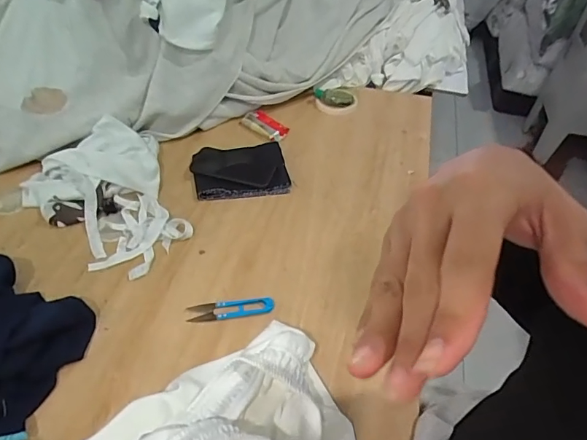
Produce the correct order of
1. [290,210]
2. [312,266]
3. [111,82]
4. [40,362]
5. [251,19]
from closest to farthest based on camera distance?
[40,362] → [312,266] → [290,210] → [111,82] → [251,19]

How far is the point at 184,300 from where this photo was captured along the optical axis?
0.613 meters

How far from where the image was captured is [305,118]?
97.9 cm

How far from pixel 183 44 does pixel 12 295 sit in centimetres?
54.3

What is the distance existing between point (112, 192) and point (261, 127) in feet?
1.101

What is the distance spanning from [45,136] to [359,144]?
0.619 meters

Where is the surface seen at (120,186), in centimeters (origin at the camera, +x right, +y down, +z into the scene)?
(-30.6, -5.9, 75.4)

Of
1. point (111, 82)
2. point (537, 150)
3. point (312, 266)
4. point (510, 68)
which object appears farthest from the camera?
point (510, 68)

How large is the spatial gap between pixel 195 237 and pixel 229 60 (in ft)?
1.280

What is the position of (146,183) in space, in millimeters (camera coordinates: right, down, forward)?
(-263, -66, 764)

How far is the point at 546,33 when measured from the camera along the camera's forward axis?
7.246 feet

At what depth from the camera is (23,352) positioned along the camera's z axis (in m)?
0.509

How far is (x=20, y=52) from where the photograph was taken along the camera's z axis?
86.0 cm

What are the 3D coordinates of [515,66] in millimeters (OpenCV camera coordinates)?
(1216, -846, 2510)

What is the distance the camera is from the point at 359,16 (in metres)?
1.037

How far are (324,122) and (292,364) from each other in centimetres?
62.4

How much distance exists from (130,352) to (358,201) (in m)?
0.465

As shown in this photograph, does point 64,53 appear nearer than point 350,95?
Yes

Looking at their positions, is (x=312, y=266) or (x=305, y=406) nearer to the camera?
(x=305, y=406)

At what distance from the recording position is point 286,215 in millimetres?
765

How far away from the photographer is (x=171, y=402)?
1.486 ft

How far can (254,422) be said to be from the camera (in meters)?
0.464

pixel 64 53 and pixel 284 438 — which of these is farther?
pixel 64 53
